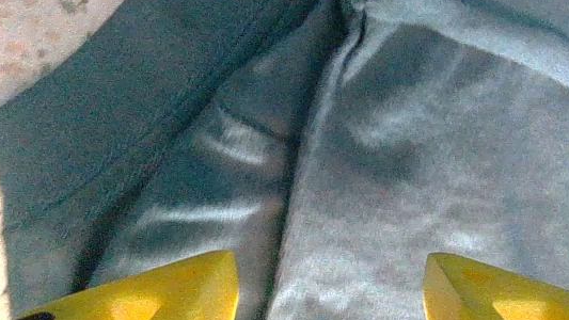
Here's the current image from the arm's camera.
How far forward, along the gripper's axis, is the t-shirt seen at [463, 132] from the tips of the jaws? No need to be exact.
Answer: 4 centimetres.
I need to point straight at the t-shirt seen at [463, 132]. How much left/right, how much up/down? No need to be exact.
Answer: Right 4 centimetres and up 1 centimetre.
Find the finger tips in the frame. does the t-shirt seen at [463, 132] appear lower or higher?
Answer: In the frame, the t-shirt seen at [463, 132] appears higher than the finger tips.
